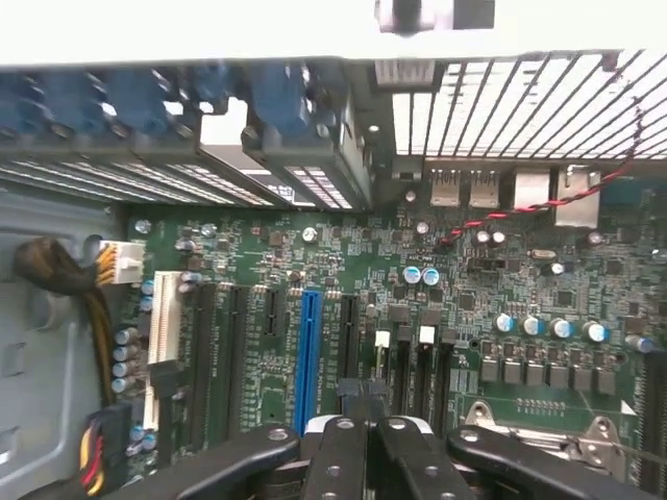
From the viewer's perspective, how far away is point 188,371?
229 mm

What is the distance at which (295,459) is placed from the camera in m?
0.097

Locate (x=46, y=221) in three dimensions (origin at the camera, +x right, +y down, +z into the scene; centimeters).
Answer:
(-13.7, -1.6, 19.5)

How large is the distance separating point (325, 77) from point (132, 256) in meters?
0.169

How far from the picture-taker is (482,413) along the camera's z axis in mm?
203

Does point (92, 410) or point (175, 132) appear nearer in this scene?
point (175, 132)

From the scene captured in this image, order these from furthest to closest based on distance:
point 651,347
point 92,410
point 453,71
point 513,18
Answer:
point 92,410 > point 651,347 > point 453,71 > point 513,18

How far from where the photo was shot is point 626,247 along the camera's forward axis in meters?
0.195

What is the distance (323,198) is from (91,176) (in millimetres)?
96

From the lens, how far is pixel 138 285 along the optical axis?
23.7 cm

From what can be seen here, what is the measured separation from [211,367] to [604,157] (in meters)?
0.214

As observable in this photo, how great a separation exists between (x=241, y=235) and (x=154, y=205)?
0.057 meters

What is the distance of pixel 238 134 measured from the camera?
11.7 centimetres

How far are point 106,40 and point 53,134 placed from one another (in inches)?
2.61

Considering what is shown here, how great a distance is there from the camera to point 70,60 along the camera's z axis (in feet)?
0.250

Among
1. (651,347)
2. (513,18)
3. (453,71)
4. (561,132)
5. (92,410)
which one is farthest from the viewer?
(92,410)

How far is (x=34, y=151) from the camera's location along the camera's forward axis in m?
0.129

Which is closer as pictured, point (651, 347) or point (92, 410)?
point (651, 347)

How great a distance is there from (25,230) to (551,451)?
0.265 meters

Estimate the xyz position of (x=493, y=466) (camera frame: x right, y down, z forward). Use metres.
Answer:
(0.036, 0.048, 0.092)

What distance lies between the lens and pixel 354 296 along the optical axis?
8.18 inches

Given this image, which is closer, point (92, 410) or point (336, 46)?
point (336, 46)

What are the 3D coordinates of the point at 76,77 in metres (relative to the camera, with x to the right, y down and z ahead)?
(-0.069, -0.048, 0.109)
